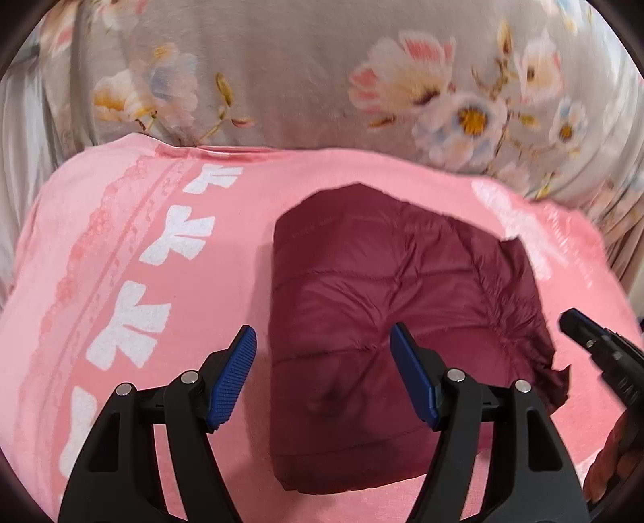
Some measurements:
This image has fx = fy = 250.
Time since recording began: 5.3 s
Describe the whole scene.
A folded, quilted maroon garment lies on a pink cloth decorated with white bows. Behind it is a greyish fabric printed with pastel flowers. Two black gripper jaws with blue pads reach in from the bottom, and part of a hand and another black device show at the right edge.
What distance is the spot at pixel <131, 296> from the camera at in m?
0.233 meters
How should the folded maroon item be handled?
Grip it gently and lift it slowly so that it stays folded and its thin fabric doesn't snag.
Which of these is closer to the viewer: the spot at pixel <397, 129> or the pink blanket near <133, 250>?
The pink blanket near <133, 250>
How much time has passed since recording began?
5.3 seconds have passed since recording began.
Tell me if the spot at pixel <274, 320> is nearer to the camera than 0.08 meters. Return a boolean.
False
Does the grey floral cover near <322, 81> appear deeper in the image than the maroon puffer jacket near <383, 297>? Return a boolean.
True
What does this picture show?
It shows a black gripper with blue pads in front of a folded maroon padded garment on a pink cloth.
